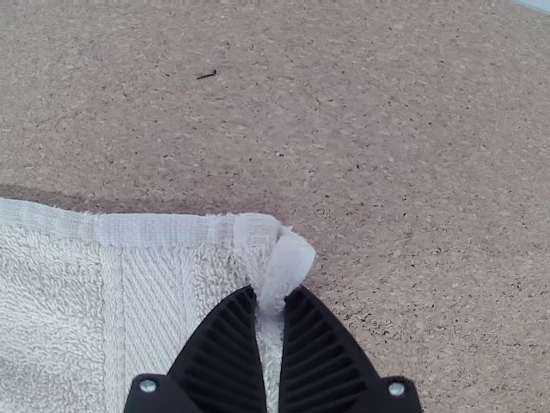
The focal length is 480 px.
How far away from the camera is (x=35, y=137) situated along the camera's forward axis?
0.423 feet

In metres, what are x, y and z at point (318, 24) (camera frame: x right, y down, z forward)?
(0.011, -0.057, 0.130)

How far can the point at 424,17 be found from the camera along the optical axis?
5.12 inches

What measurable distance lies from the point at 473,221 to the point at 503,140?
28 mm

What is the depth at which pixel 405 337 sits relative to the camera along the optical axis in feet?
0.409

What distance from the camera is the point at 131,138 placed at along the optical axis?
12.9cm

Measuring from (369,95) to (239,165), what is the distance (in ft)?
0.137

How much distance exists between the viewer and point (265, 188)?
12.7 cm

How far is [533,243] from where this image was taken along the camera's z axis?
0.128 meters

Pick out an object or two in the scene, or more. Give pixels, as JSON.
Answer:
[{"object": "towel", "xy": [51, 285]}]

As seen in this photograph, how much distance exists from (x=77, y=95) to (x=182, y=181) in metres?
0.046

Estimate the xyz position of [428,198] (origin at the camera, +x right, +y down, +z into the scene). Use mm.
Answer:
(41, -5, 127)

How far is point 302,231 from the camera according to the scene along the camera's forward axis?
0.416 ft

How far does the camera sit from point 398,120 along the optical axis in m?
0.128

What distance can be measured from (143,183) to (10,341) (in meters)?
0.068
